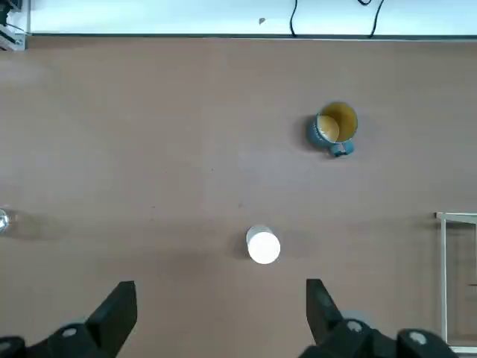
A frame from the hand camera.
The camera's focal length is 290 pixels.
For the fingers to line up with the white lid, the hand should shift 5.2 centimeters right.
The white lid lies ahead of the gripper tips, along the gripper axis, by 36.1 centimeters.
